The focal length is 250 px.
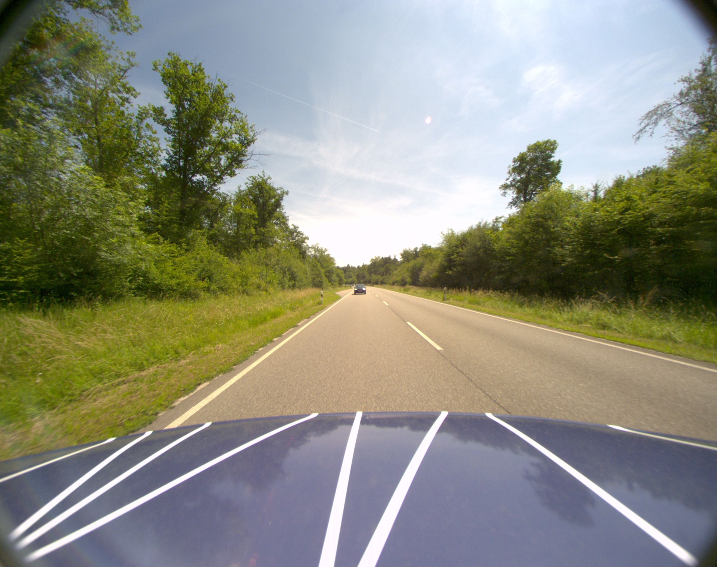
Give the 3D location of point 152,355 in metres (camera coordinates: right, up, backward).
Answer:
(-4.55, -1.50, -5.51)

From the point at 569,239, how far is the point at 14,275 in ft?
71.3

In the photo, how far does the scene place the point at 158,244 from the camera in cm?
1295

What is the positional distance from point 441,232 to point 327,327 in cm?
4323

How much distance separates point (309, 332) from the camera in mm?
9001

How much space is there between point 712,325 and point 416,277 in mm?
47896

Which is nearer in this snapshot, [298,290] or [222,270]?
[222,270]

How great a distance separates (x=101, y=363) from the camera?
16.0ft

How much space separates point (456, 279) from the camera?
3046 centimetres

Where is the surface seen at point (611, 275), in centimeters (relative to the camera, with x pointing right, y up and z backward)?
(1367, 58, -1370)

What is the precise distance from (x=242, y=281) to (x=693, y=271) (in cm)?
2517

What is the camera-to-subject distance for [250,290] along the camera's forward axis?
1960 cm

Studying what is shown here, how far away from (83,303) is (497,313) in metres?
16.3

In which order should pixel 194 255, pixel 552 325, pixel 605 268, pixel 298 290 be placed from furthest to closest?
pixel 298 290, pixel 194 255, pixel 605 268, pixel 552 325

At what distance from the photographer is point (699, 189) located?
29.3ft

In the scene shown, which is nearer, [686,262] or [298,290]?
[686,262]

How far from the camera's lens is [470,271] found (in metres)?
26.7

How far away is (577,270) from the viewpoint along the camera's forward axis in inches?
567

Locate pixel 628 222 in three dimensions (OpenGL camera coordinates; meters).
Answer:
(11.53, 2.73, -10.83)

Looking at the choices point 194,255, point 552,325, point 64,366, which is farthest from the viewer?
point 194,255

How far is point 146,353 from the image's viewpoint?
18.9 ft

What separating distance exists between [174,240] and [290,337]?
12.3 m

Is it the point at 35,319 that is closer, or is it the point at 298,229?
the point at 35,319
